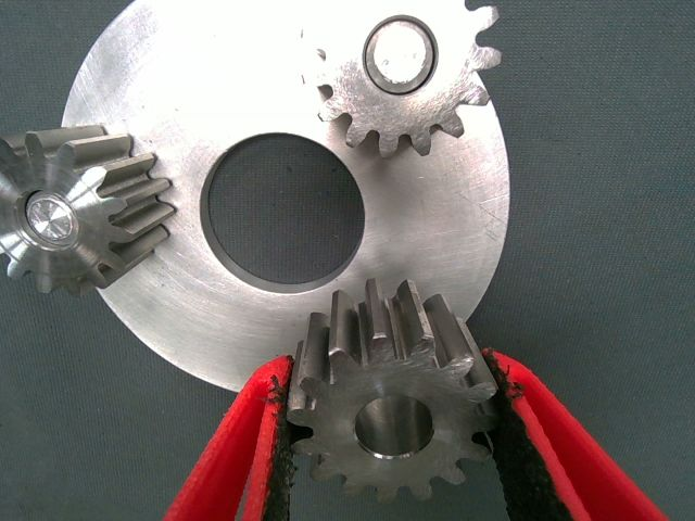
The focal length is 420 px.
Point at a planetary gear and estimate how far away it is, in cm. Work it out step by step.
Pixel: (399, 67)
Opposite edges: (315, 82), (476, 73)
Apparent span = √((476 - 315)² + (82 - 73)²) = 161 px
Real span ≈ 3.4 cm
Distance from the camera = focal length · real span / apparent span = 420 · 3.4 / 161 = 8.9 cm
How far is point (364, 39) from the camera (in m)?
0.087
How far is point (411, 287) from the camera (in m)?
0.094
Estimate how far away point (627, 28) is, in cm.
11.5
